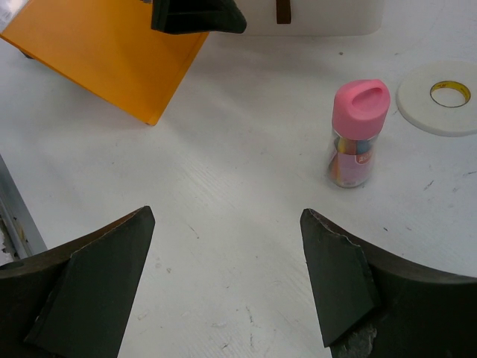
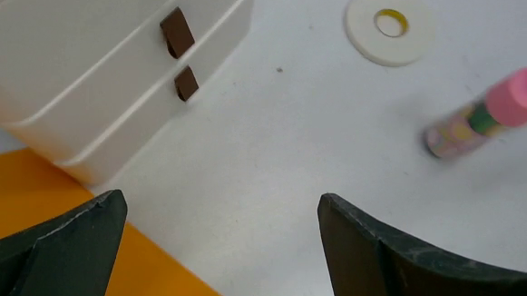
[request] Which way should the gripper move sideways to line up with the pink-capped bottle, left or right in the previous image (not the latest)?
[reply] Right
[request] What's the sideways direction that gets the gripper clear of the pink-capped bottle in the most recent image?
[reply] Left
